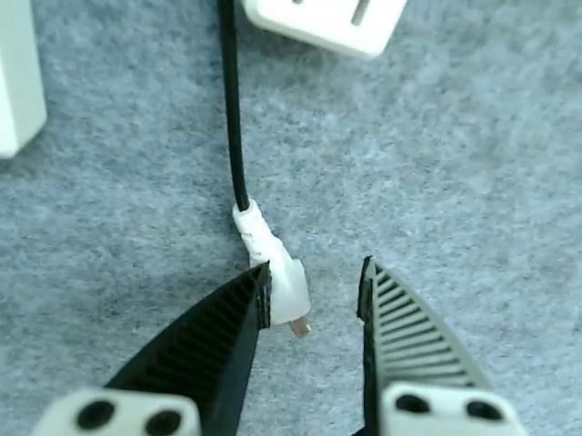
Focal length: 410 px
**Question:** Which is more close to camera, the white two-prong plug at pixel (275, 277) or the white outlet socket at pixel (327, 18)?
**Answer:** The white outlet socket is in front.

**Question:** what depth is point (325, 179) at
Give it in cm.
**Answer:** I'd estimate 12.3 centimetres.

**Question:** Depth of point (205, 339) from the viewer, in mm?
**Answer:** Estimated at 95 millimetres.

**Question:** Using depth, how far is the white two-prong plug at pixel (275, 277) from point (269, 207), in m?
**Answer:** I'd say 0.024 metres.

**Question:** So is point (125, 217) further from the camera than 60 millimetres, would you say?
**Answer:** yes

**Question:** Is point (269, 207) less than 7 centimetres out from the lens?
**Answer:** no

